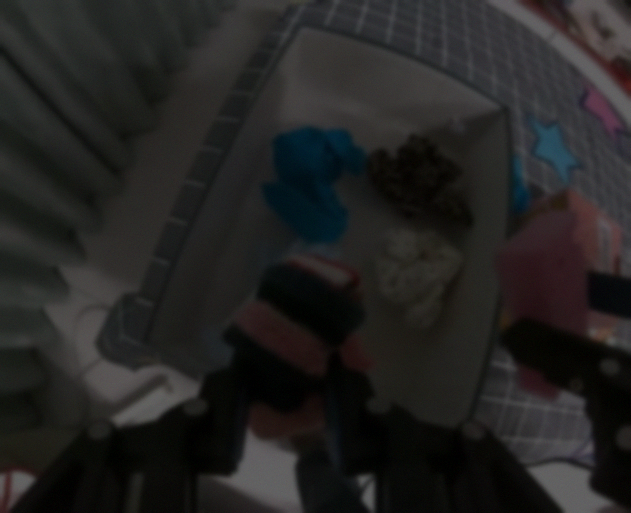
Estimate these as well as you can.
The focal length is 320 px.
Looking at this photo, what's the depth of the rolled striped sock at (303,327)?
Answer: around 83 mm
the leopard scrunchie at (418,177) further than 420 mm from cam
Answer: no
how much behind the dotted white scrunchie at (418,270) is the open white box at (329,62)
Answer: around 35 mm
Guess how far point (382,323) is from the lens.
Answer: around 265 mm
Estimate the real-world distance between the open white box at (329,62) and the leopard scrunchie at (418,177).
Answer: around 135 mm
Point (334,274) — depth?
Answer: around 91 mm
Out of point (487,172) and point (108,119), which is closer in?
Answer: point (487,172)
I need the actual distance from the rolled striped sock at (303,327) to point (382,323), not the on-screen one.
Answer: around 195 mm
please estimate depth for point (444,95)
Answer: around 255 mm
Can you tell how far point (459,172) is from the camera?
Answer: around 271 mm
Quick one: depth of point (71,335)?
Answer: around 709 mm
